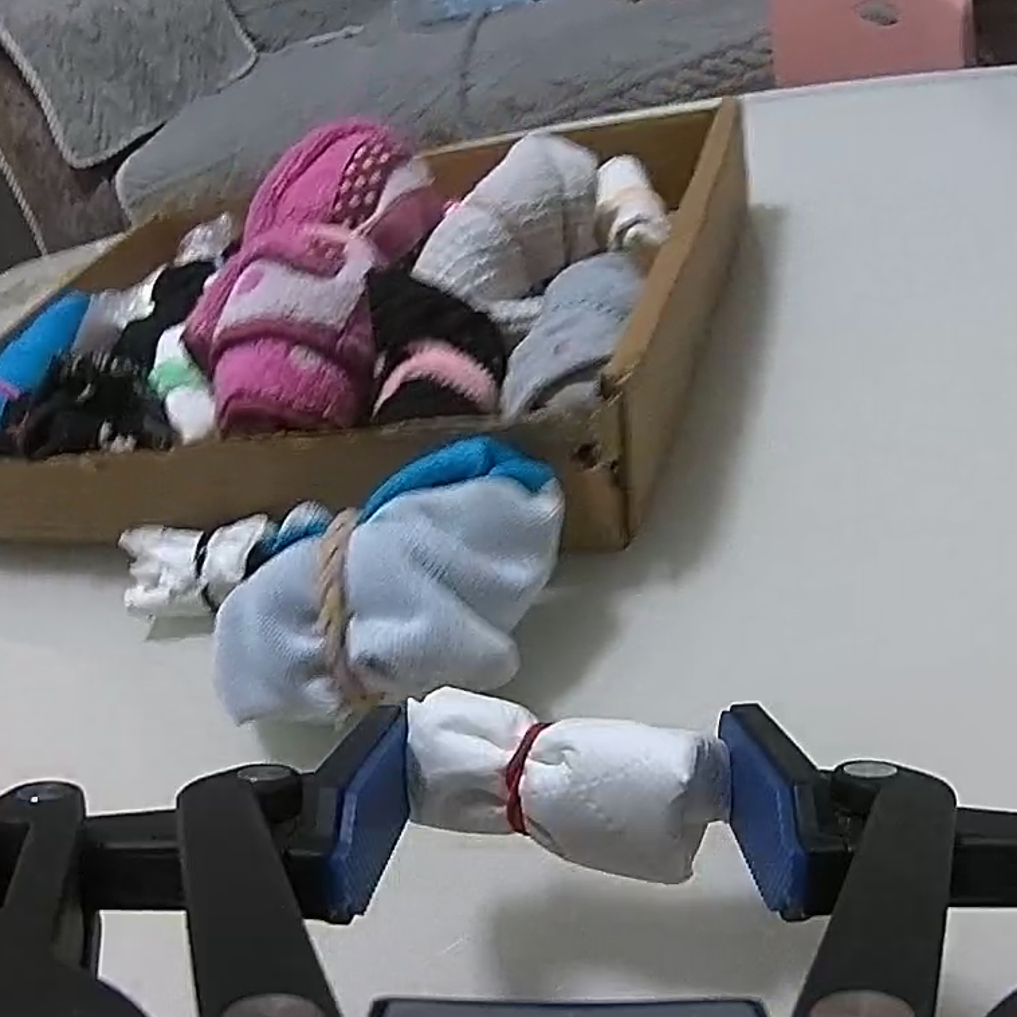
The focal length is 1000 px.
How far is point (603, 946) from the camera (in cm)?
16.5
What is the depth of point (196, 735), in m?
0.236
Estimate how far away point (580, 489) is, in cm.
23.1
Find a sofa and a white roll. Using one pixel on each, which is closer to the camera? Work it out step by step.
Sofa: pixel (393, 81), depth: about 123.9 cm
White roll: pixel (572, 793), depth: about 12.2 cm
Compare the depths: 12.2 < 123.9
Answer: white roll
